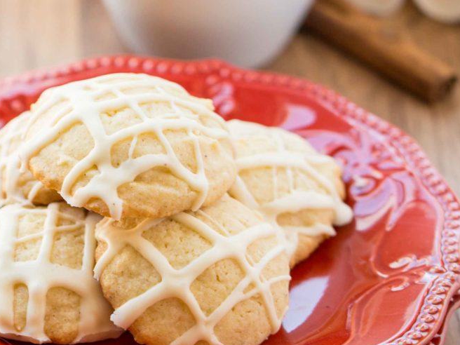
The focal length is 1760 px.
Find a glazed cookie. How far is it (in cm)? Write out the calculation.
Location: (128, 147)
Edge pixels: (27, 132), (233, 160)
Span in the image = √((233 - 27)² + (160 - 132)²) = 208 px
True span ≈ 6.6 cm
Depth = focal length · true span / span in the image = 1760 · 6.6 / 208 = 55.8 cm
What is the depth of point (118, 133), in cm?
55.0
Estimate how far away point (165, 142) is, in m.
0.549
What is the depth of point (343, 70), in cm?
71.9
